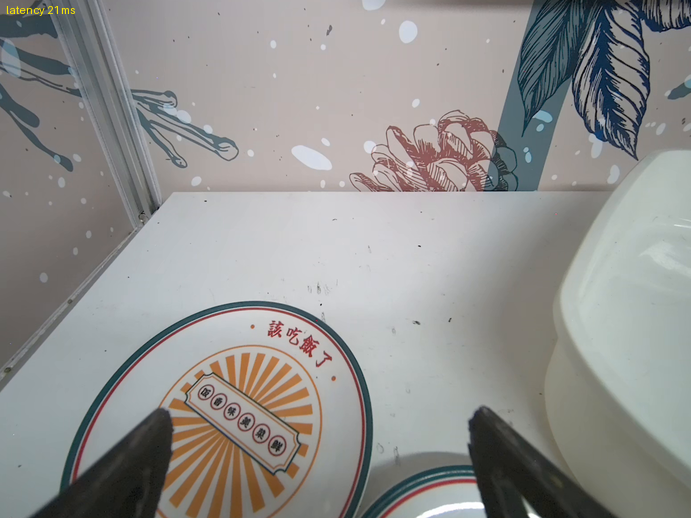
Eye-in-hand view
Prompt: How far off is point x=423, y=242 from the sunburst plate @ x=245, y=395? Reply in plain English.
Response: Straight line: 26.0 cm.

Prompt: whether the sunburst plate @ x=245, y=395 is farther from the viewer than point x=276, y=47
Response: No.

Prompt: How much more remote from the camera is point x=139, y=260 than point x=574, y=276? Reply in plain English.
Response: The gap is 13.7 cm.

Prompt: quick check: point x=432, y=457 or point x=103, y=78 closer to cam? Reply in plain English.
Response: point x=432, y=457

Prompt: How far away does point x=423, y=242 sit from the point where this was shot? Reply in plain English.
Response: Approximately 38.0 cm.

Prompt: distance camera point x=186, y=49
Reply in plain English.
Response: 37.0 cm.

